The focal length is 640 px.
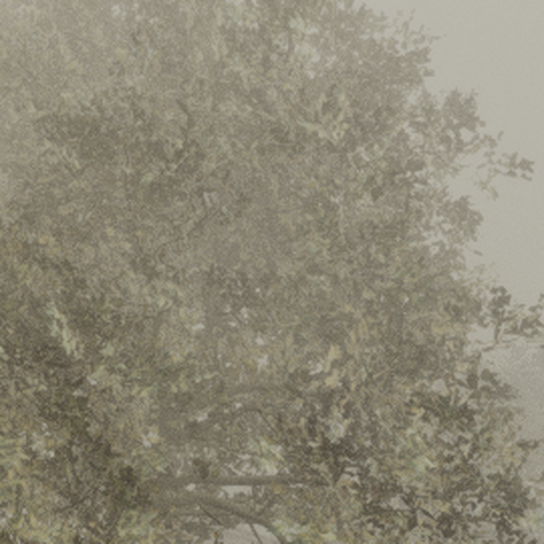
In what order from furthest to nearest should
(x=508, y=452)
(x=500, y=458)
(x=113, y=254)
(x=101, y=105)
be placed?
(x=113, y=254)
(x=500, y=458)
(x=508, y=452)
(x=101, y=105)

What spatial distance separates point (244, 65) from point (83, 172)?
2.61m

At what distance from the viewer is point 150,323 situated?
495 inches

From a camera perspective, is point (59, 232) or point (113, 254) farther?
point (113, 254)

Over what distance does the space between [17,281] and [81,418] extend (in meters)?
2.00

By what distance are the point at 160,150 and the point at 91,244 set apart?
1.81m

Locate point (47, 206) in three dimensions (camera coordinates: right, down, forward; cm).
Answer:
(-350, -108, 1002)

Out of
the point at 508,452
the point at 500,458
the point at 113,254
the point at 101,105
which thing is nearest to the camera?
the point at 101,105

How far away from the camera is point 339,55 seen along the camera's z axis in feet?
35.3

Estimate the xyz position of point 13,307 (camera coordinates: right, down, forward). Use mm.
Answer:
(-3333, 399, 8395)

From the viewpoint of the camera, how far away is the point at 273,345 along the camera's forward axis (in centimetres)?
1123

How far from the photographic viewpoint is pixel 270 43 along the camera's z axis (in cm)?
859

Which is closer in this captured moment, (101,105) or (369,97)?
(101,105)

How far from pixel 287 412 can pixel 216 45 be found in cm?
590

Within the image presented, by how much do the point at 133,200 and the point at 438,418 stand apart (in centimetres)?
522

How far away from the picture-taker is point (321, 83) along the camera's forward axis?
10761mm

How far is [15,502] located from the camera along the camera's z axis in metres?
9.81

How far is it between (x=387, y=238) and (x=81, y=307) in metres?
4.46

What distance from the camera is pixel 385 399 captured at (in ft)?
32.6

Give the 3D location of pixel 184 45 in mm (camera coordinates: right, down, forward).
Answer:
(-1439, -3769, 10319)

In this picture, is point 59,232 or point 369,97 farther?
point 369,97

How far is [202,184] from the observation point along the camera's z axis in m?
8.40

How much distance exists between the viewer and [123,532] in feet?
29.7
